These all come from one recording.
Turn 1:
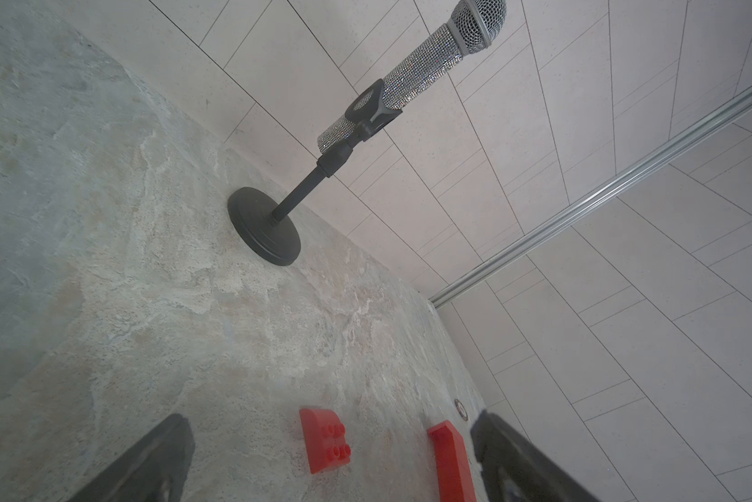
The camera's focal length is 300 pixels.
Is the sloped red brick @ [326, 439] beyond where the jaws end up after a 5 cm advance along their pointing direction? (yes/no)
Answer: yes
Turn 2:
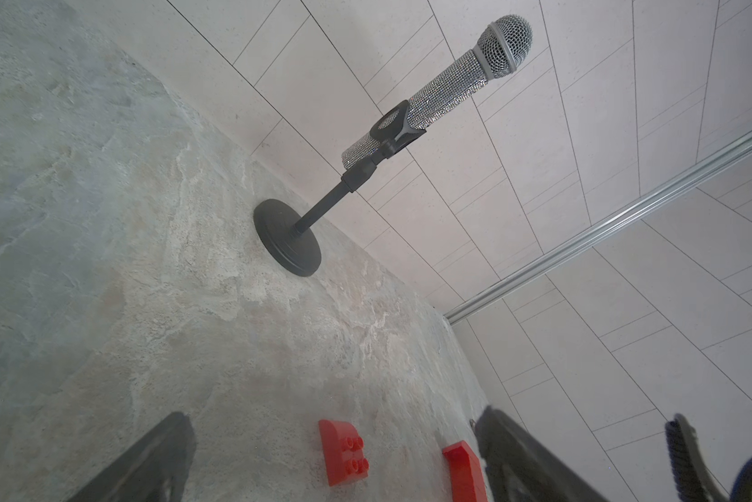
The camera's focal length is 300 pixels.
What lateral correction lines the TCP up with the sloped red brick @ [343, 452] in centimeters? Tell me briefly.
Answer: About 0.6 cm right.
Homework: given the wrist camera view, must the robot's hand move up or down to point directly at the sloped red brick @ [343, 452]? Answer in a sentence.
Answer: Nudge it down.
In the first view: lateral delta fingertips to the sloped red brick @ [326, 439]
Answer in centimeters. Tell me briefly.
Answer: About 0.8 cm left, I think.
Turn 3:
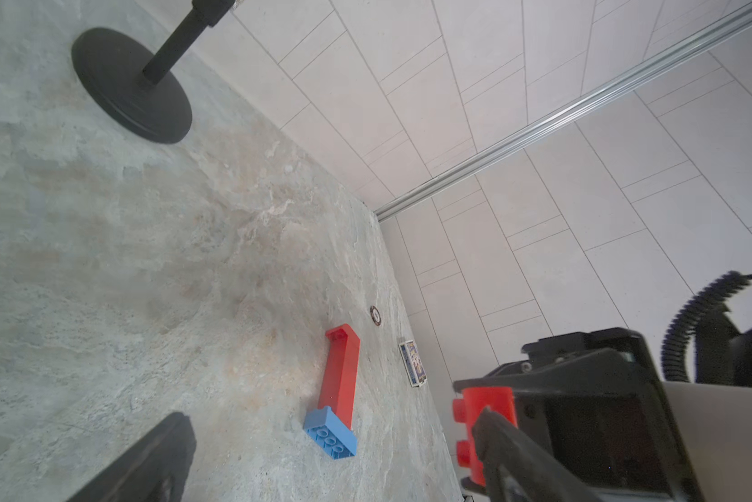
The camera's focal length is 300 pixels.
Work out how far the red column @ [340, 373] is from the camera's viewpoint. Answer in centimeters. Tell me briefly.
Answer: Depth: 37.5 cm.
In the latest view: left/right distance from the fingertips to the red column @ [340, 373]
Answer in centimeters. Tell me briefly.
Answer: Looks like 0.4 cm right.
